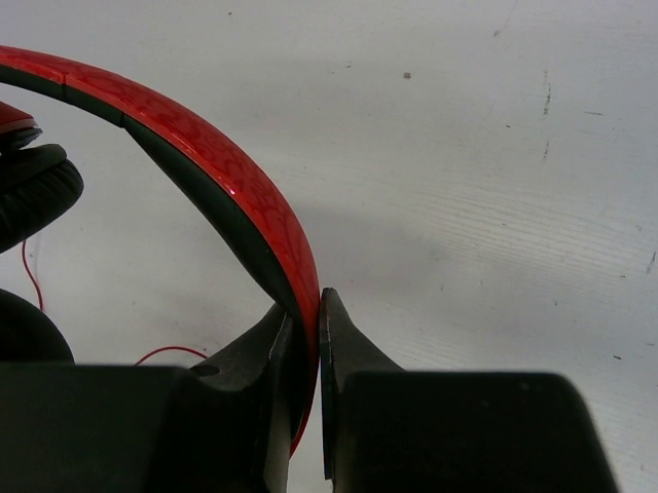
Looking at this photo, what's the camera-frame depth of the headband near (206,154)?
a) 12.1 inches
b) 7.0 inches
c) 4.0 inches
c)
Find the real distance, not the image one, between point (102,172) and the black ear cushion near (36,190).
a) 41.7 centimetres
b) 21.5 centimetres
a)
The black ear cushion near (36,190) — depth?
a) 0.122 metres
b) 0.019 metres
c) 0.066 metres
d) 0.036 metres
a)
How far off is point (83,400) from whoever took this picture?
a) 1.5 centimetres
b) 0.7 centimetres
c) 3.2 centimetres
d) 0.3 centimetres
c)
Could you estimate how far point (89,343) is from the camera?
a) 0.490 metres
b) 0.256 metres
a)
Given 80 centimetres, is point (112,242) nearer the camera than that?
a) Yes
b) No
a)
